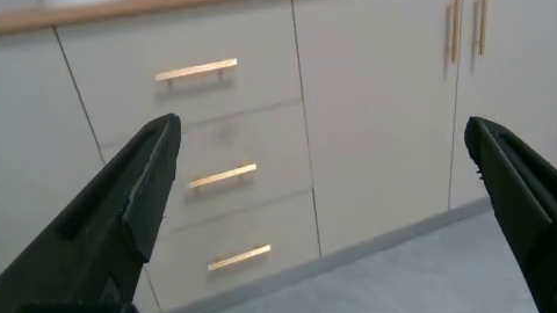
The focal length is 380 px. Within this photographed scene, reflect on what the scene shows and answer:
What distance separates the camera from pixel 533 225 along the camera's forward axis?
8.3cm

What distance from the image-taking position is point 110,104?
70.1 cm

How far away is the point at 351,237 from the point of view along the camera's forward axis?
1064mm

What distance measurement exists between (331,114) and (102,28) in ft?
1.613

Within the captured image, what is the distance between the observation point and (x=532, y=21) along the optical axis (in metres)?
0.951

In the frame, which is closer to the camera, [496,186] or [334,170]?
[496,186]

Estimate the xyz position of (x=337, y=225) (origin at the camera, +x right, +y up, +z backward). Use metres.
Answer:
(0.160, -0.186, -1.027)

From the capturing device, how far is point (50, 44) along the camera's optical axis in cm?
62.8

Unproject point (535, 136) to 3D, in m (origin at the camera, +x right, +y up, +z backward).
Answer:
(0.823, 0.064, -1.162)

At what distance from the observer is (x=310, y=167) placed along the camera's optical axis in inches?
36.03

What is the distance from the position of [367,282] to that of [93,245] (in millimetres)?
1001

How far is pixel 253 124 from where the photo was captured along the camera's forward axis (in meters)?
0.815

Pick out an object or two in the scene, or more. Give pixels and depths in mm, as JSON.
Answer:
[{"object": "drawers", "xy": [201, 126], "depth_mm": 777}]

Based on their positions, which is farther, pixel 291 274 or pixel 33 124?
pixel 291 274

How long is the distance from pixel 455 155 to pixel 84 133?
93.4 cm

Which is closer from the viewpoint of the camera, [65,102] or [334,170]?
[65,102]

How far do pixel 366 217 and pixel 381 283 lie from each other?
17.5 cm

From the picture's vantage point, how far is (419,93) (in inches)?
36.61
